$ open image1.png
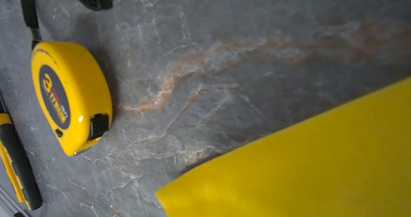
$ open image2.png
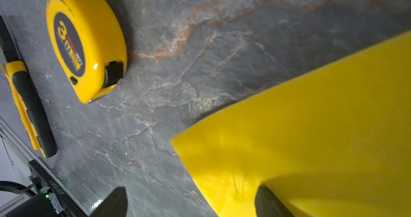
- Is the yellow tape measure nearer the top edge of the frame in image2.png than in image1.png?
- yes
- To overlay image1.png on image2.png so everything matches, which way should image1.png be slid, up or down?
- up
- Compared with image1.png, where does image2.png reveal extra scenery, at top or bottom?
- bottom
